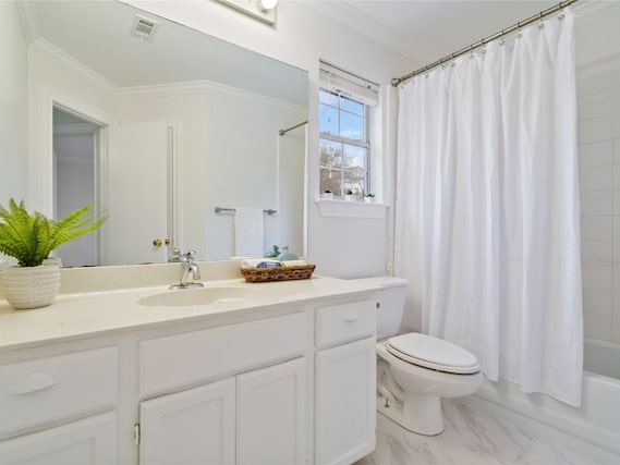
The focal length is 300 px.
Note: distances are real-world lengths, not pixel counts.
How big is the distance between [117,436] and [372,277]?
170cm

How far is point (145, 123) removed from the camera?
127 cm

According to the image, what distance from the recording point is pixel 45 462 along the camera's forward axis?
66 cm

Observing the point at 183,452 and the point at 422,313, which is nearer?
the point at 183,452

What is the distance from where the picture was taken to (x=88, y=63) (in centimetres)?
115

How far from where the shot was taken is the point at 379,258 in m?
2.23

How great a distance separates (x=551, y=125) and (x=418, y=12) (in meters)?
1.08

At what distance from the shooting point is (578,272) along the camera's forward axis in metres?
1.48

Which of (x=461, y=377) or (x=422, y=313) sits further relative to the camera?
(x=422, y=313)

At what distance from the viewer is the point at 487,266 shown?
5.81 ft

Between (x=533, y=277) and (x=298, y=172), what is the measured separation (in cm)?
137

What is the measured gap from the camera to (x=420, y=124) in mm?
2152

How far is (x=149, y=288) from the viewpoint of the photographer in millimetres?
1248

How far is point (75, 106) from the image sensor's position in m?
1.11

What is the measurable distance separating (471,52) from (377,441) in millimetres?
2293

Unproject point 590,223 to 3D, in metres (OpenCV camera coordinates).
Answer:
(1.80, -0.06, 2.03)

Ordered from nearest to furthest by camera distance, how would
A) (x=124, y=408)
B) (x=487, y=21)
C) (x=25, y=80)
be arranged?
(x=124, y=408) → (x=25, y=80) → (x=487, y=21)

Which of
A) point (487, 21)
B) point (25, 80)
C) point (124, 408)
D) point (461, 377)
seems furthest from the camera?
point (487, 21)

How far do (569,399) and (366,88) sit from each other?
214cm

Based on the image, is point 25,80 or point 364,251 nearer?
point 25,80

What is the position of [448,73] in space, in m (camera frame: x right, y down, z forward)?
(0.89, -1.03, 1.99)

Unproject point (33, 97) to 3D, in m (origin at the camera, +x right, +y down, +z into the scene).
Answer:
(-0.99, -0.48, 1.03)

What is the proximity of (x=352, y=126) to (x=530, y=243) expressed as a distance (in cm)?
133
